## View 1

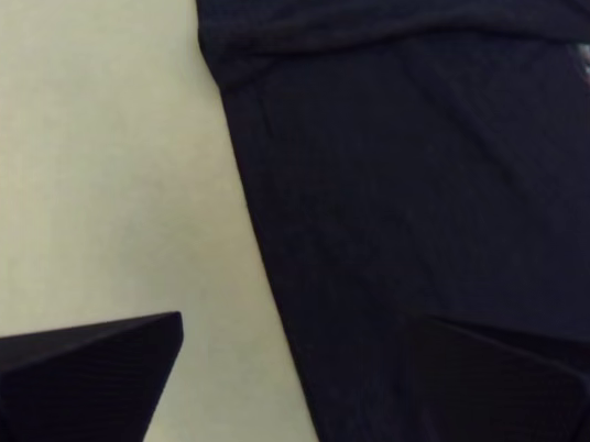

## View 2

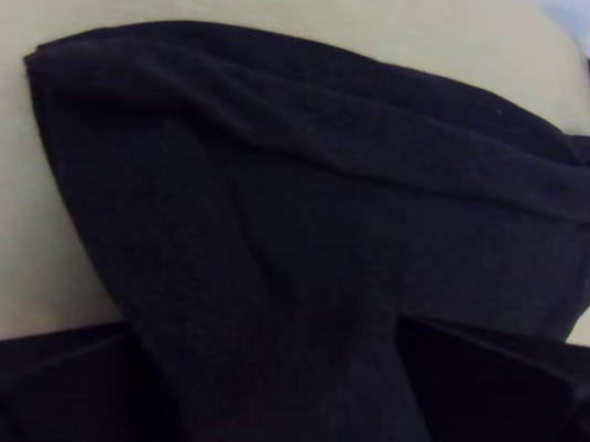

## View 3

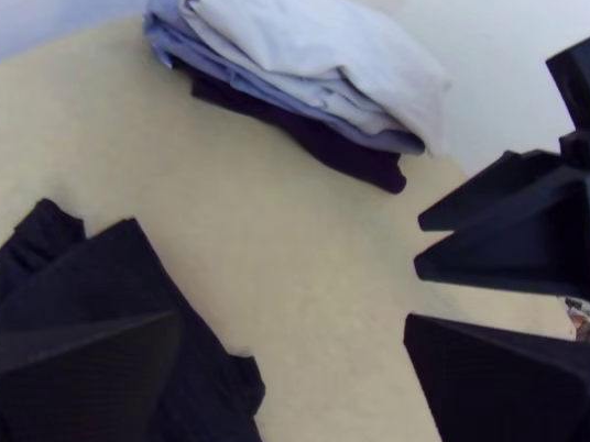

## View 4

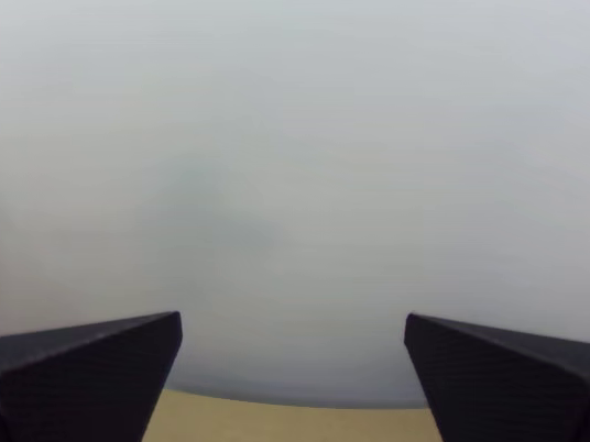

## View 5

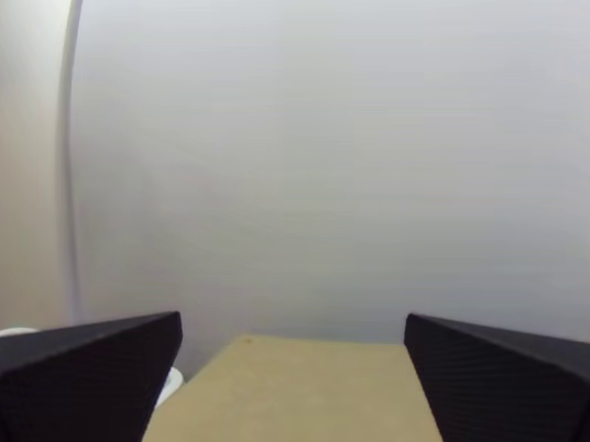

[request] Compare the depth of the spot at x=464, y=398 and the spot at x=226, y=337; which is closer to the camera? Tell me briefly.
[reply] The spot at x=464, y=398, I think.
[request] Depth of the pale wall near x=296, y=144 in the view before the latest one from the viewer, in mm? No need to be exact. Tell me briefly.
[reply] Looks like 448 millimetres.
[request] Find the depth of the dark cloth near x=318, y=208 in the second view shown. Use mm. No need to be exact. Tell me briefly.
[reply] It's roughly 128 millimetres from the lens.
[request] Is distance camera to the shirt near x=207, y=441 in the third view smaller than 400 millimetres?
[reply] yep
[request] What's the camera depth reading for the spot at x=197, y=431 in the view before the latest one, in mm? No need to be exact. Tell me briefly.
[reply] 521 millimetres.
